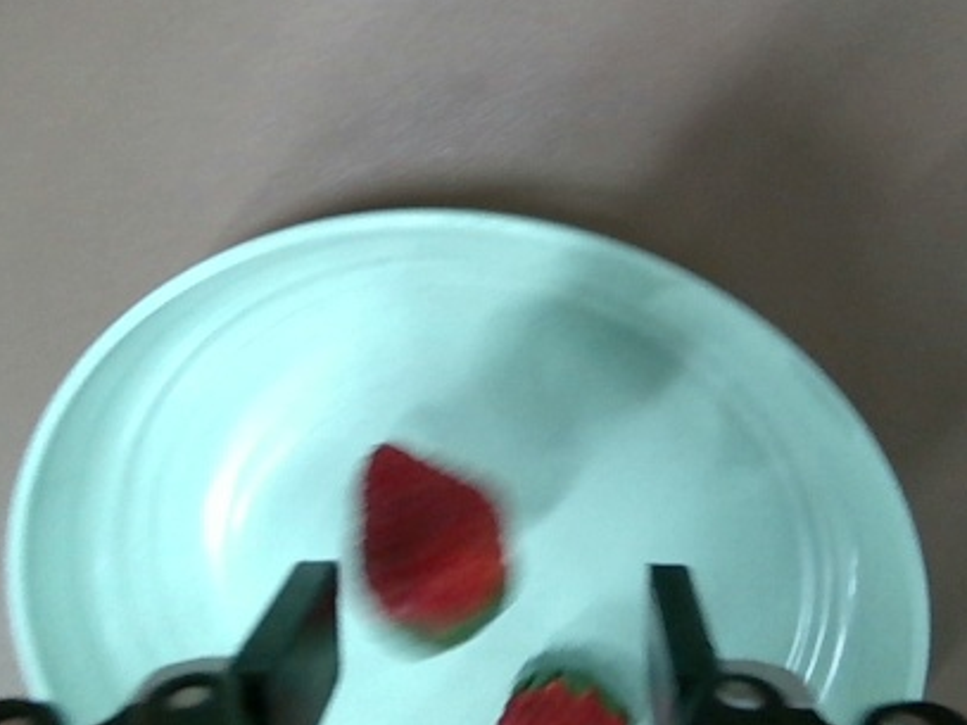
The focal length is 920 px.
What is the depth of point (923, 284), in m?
0.192
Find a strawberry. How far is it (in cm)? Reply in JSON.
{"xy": [433, 555], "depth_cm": 18.2}
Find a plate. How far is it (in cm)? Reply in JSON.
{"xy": [645, 424], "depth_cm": 20.1}
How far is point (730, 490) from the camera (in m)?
0.203
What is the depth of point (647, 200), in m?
0.192
